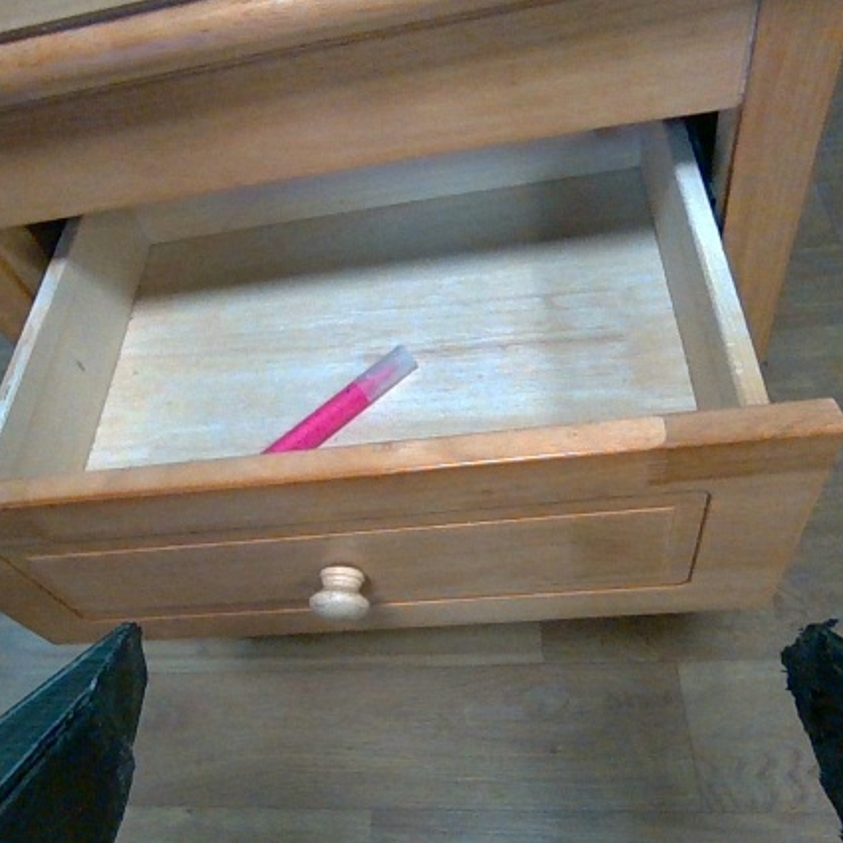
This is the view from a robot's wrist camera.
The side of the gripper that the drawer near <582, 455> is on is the right.
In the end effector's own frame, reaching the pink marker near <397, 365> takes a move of 0.4 cm to the left, 10.0 cm down and 32.7 cm forward.
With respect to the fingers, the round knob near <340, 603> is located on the left.
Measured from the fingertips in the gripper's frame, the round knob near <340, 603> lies 2.8 cm to the left, 13.9 cm down and 17.3 cm forward.
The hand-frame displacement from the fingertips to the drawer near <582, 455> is 5.5 cm to the right, 5.6 cm down and 14.9 cm forward.
